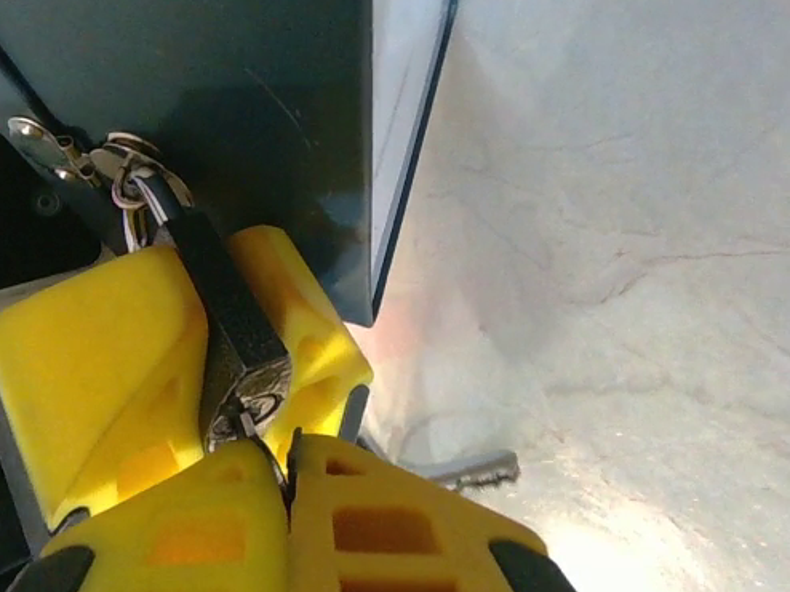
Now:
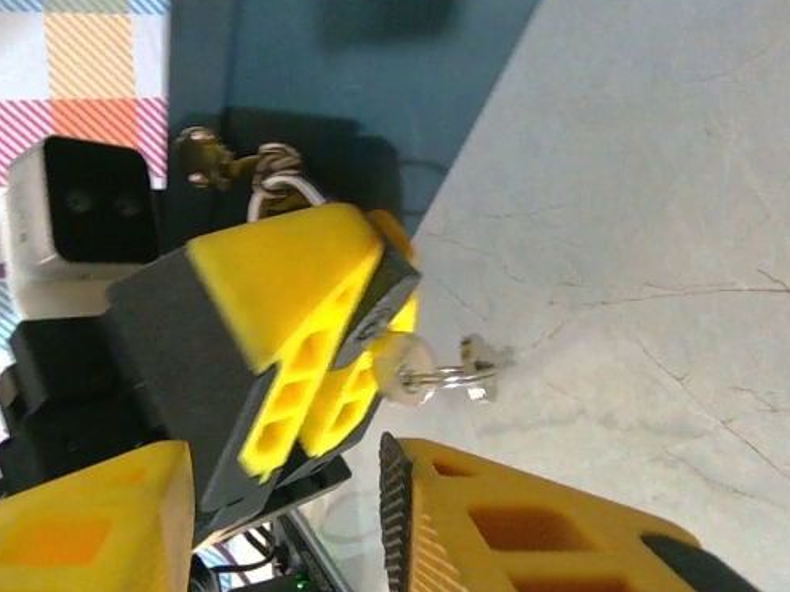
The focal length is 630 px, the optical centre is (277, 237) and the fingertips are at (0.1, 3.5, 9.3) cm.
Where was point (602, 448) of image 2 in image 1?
[695, 425]
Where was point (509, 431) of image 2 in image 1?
[580, 392]
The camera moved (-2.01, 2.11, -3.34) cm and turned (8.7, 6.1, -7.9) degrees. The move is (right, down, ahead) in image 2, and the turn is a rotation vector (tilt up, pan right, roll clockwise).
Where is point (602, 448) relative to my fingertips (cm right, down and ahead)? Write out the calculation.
In image 1: (695, 425)
Lens distortion: small
With the camera's turn undone = (695, 425) rotated by (-8.7, -6.1, 7.9) degrees = (592, 572)
Disparity in y = 572 − 448 = 124 px
Pixels from centre = 572 − 237 = 335 px
Depth = (focal length × move down − pixels from centre × move ahead) ÷ disparity = (630 × 2.11 − 335 × (-3.34)) ÷ 124 = (1329.3 − (-1118.9)) ÷ 124 = 2448.2 ÷ 124 = 19.7 cm
Right of the camera = (x − centre x) × depth ÷ focal length = (602 − 277) × 19.7 ÷ 630 = 10.2 cm
Down from the camera = (y − centre y) × depth ÷ focal length = (448 − 237) × 19.7 ÷ 630 = 6.6 cm
Offset = (right, down, depth) − fingertips = (10.2, 6.6, 19.7) − (0.1, 3.5, 9.3) = (10.1, 3.1, 10.4) cm
Is that point where the fingertips would close? no
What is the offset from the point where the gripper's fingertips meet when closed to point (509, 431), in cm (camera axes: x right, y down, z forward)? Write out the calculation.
In image 1: (580, 392)
Lens distortion: small
With the camera's turn undone = (580, 392) rotated by (-8.7, -6.1, 7.9) degrees = (485, 526)
Disparity in y = 526 − 431 = 95 px
Pixels from centre = 526 − 237 = 289 px
Depth = (focal length × move down − pixels from centre × move ahead) ÷ disparity = (630 × 2.11 − 289 × (-3.34)) ÷ 95 = (1329.3 − (-965.26)) ÷ 95 = 2294.56 ÷ 95 = 24.2 cm
Right of the camera = (x − centre x) × depth ÷ focal length = (509 − 277) × 24.2 ÷ 630 = 8.9 cm
Down from the camera = (y − centre y) × depth ÷ focal length = (431 − 237) × 24.2 ÷ 630 = 7.5 cm
Offset = (right, down, depth) − fingertips = (8.9, 7.5, 24.2) − (0.1, 3.5, 9.3) = (8.8, 4.0, 14.9) cm
Is that point where the fingertips would close? no
